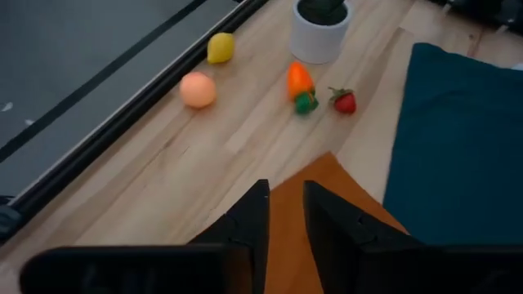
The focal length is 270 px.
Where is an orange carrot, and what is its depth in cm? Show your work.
Pixel: (300, 84)
Edges: (288, 82), (311, 78)
Size in pixels = √((311 - 288)² + (82 - 78)²) = 23 px
Real size ≈ 3.6 cm
Distance from the camera = focal length · real size / size in pixels = 270 · 3.6 / 23 = 42.3 cm
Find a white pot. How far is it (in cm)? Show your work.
Pixel: (316, 40)
Edges: (292, 31), (346, 31)
Size in pixels = 346 - 292 = 54 px
Real size ≈ 8.6 cm
Distance from the camera = focal length · real size / size in pixels = 270 · 8.6 / 54 = 43.0 cm
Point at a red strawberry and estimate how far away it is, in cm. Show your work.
Pixel: (344, 98)
Edges: (331, 100), (355, 100)
Size in pixels = 355 - 331 = 24 px
Real size ≈ 3.5 cm
Distance from the camera = focal length · real size / size in pixels = 270 · 3.5 / 24 = 39.4 cm
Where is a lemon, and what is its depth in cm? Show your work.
Pixel: (221, 47)
Edges: (221, 33), (221, 62)
Size in pixels = 62 - 33 = 29 px
Real size ≈ 4.7 cm
Distance from the camera = focal length · real size / size in pixels = 270 · 4.7 / 29 = 43.8 cm
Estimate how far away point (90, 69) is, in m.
1.54
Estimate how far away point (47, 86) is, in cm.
146.3
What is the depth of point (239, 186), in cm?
35.6
